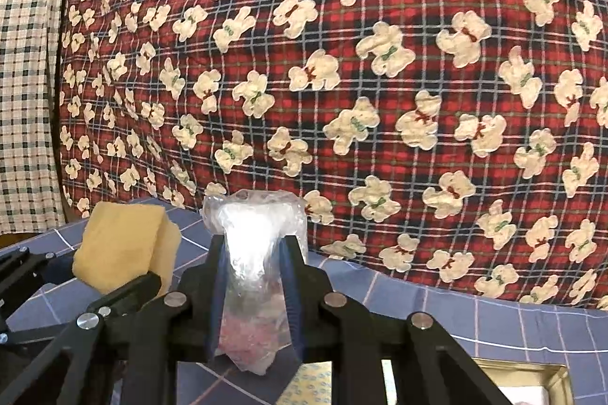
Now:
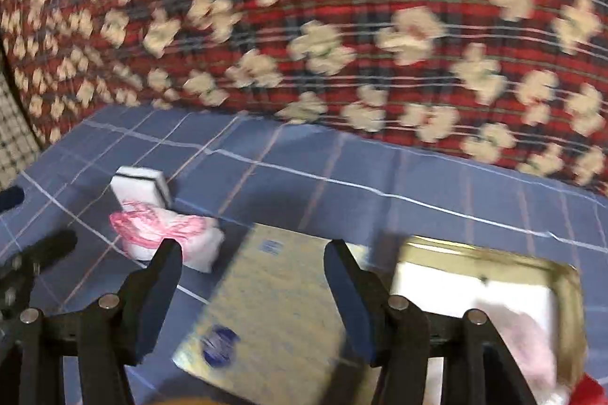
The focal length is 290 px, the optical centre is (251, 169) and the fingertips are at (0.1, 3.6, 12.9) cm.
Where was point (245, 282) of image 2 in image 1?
[313, 383]
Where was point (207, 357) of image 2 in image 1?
out of view
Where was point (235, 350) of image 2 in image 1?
out of view
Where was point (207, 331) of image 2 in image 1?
out of view
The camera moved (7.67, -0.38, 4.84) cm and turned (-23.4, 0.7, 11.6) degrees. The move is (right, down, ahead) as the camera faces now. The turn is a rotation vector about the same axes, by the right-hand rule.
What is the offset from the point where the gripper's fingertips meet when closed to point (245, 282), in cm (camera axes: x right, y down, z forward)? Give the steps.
In image 1: (313, 383)
Lens distortion: too large to triangulate
Depth by eye ≈ 18.8 cm
Right of the camera ≈ -0.5 cm
Down from the camera ≈ 7.8 cm
From the fingertips = (right, down, depth) - fingertips = (-0.5, 7.8, 18.8) - (0.1, 3.6, 12.9) = (-0.6, 4.2, 5.9) cm
Between the fingers? no
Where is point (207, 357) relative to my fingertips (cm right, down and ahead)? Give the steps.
In image 1: out of view, so can't triangulate
Depth by eye ≈ 14.9 cm
Right of the camera ≈ -2.7 cm
Down from the camera ≈ 11.5 cm
From the fingertips = (right, down, depth) - fingertips = (-2.7, 11.5, 14.9) - (0.1, 3.6, 12.9) = (-2.8, 7.9, 2.0) cm
Between the fingers? no
